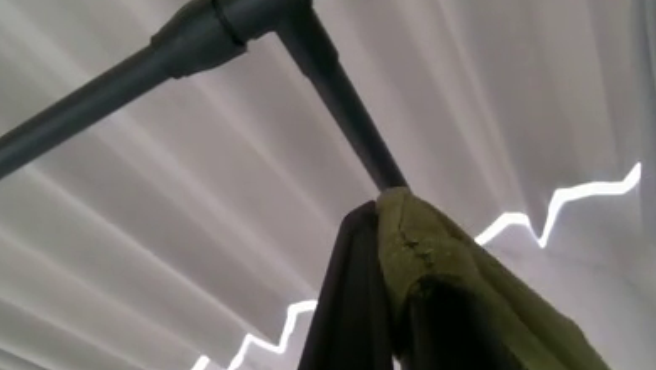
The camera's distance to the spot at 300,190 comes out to 4.0ft.
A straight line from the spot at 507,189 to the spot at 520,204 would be 0.2ft long.
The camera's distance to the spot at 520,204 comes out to 4.4ft.
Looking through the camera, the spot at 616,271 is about 4.0ft away.
